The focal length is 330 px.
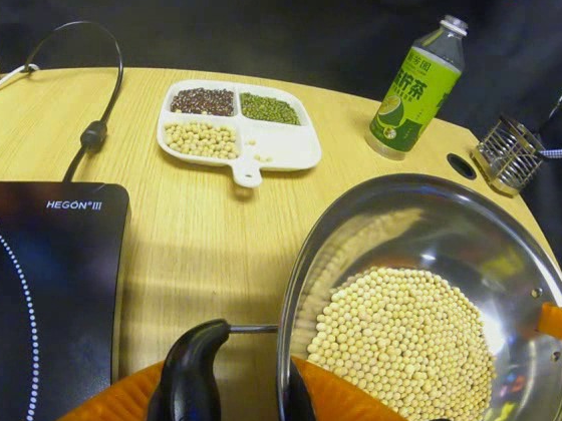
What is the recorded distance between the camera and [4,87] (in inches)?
10.78

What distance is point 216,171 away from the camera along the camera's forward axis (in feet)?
0.862

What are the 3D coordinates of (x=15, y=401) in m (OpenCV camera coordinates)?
(-0.102, 0.086, 0.071)

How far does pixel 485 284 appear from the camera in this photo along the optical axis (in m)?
0.230

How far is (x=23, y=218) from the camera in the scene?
0.421ft

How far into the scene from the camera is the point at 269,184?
0.887 ft

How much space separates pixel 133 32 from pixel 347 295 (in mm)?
503

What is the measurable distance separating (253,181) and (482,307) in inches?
9.02

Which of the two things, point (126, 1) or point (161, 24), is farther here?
point (161, 24)

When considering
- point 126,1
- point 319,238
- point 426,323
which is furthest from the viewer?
point 126,1

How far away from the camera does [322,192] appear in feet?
0.935

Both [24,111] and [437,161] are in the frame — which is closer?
[24,111]

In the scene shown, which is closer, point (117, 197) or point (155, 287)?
point (117, 197)

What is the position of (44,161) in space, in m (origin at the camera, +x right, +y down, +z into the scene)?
(-0.200, -0.052, 0.219)

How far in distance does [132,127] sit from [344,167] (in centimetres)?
21.5

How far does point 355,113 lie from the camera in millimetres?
420

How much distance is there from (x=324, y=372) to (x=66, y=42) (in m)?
0.577

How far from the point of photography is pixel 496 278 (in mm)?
225

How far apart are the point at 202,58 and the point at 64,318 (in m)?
0.496

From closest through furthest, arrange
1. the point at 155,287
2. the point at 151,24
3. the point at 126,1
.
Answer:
the point at 155,287 < the point at 126,1 < the point at 151,24

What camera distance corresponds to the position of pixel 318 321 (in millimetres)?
190

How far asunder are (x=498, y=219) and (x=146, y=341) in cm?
26.9

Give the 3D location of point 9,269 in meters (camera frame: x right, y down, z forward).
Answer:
(-0.126, 0.030, 0.108)
